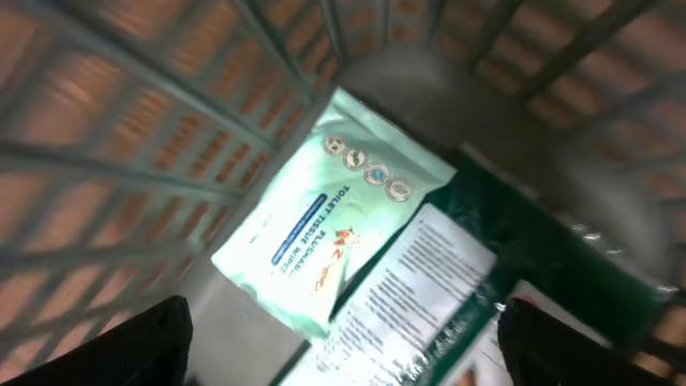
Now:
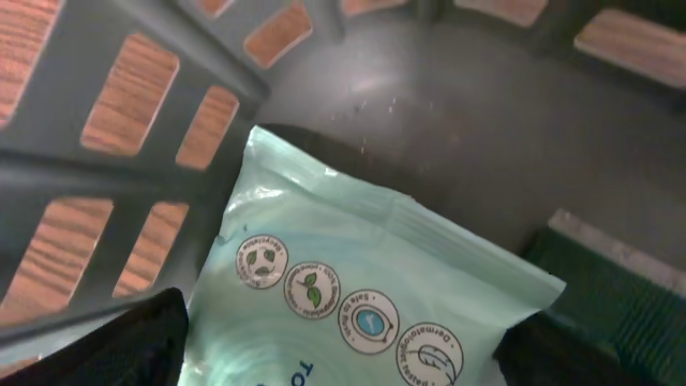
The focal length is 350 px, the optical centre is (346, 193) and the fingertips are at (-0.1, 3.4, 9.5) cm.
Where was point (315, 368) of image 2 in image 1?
[350, 188]
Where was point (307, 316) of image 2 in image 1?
[351, 168]
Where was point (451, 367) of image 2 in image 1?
[406, 194]
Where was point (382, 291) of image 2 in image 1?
[384, 163]
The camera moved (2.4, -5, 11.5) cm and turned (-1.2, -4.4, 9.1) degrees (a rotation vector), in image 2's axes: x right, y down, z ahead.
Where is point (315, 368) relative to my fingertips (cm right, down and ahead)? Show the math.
Same point in image 1: (350, 188)
Lens distortion: small
With the camera's turn undone = (350, 188) rotated by (1.2, 4.4, -9.1) degrees = (375, 178)
Shift in y = 178 - 368 = -190 px
Pixels from centre = 178 - 193 = -15 px
Depth = (focal length * move down - pixels from centre * move ahead) / shift = (350 * (-5) - (-15) * 11.5) / (-190) = (-1750 - (-172.5)) / (-190) = -1577.5 / (-190) = 8.3 cm
Right of the camera = (x - centre x) * depth / focal length = (315 - 346) * 8.3 / 350 = -0.7 cm
Down from the camera = (y - centre y) * depth / focal length = (368 - 193) * 8.3 / 350 = 4.2 cm
Offset = (right, down, depth) - fingertips = (-0.7, 4.2, 8.3) - (-0.1, 3.4, 9.5) = (-0.6, 0.8, -1.2) cm
Between the fingers? yes
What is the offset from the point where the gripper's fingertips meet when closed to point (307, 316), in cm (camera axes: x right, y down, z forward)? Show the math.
Same point in image 1: (351, 168)
Lens distortion: small
With the camera's turn undone = (351, 168) rotated by (1.2, 4.4, -9.1) degrees = (373, 158)
Shift in y = 158 - 316 = -158 px
Pixels from centre = 158 - 193 = -35 px
Depth = (focal length * move down - pixels from centre * move ahead) / shift = (350 * (-5) - (-35) * 11.5) / (-158) = (-1750 - (-402.5)) / (-158) = -1347.5 / (-158) = 8.5 cm
Right of the camera = (x - centre x) * depth / focal length = (307 - 346) * 8.5 / 350 = -0.9 cm
Down from the camera = (y - centre y) * depth / focal length = (316 - 193) * 8.5 / 350 = 3.0 cm
Offset = (right, down, depth) - fingertips = (-0.9, 3.0, 8.5) - (-0.1, 3.4, 9.5) = (-0.8, -0.4, -1.0) cm
Between the fingers? yes
